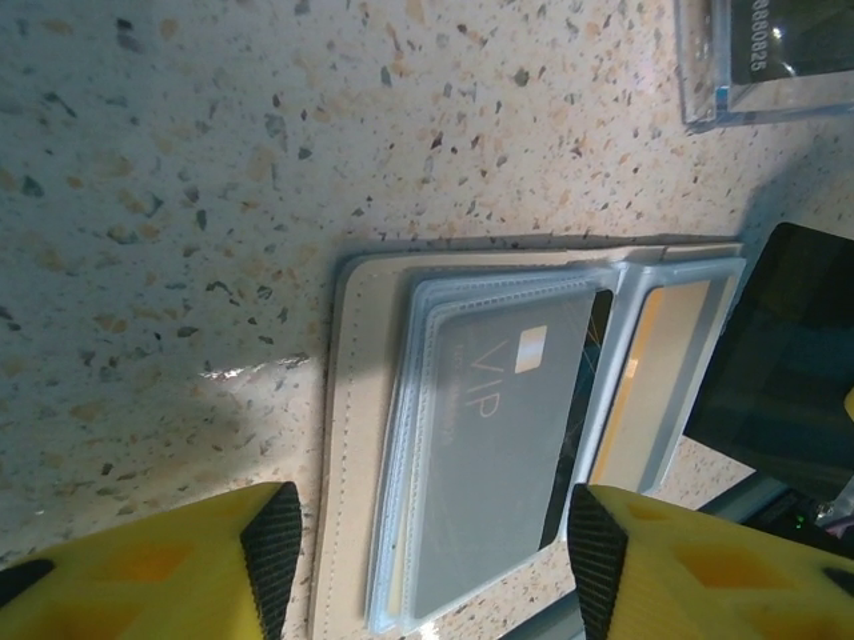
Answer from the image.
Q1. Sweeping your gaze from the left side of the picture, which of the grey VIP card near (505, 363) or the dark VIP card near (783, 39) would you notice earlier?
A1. the grey VIP card

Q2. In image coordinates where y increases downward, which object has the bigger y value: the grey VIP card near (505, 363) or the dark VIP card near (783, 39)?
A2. the grey VIP card

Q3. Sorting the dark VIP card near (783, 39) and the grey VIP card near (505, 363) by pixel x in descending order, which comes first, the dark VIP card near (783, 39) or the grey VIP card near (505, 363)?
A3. the dark VIP card

